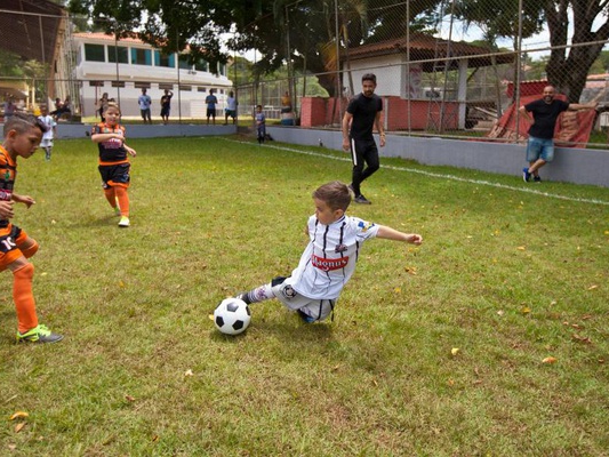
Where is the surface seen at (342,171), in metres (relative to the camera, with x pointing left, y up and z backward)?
(-0.93, 1.40, -12.51)

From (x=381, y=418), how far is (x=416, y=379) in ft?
1.62

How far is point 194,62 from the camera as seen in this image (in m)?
25.9

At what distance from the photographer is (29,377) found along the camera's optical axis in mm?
3143

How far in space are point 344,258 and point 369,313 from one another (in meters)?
0.70

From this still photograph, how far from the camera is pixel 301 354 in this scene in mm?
3467

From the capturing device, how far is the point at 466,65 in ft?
55.9

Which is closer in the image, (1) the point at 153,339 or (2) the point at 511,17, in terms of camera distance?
(1) the point at 153,339

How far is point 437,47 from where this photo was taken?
15.7 metres

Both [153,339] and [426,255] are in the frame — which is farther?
[426,255]

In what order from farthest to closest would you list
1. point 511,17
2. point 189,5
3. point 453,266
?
point 189,5 → point 511,17 → point 453,266

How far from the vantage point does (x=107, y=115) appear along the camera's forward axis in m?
7.05

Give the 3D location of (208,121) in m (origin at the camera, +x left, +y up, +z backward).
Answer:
(5.17, 5.75, -27.19)

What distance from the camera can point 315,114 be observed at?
20.9m

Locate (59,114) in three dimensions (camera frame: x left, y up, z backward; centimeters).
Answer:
(1185, 551, -2444)

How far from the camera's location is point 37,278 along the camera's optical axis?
487 cm

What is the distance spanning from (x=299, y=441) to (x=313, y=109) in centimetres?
1929

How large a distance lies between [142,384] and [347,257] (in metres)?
1.63

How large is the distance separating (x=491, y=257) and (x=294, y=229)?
251cm

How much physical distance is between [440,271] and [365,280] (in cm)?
85

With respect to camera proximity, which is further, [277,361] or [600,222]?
[600,222]

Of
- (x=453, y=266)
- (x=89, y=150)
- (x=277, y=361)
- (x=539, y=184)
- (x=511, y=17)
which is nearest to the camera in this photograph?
(x=277, y=361)

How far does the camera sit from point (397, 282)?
4.86 metres
